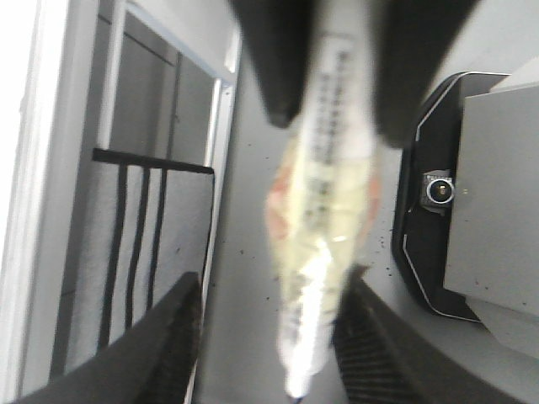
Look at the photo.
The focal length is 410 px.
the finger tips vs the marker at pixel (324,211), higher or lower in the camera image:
Lower.
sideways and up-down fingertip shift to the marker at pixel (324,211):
Right: 1 cm, up: 4 cm.
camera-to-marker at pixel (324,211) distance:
8 cm.
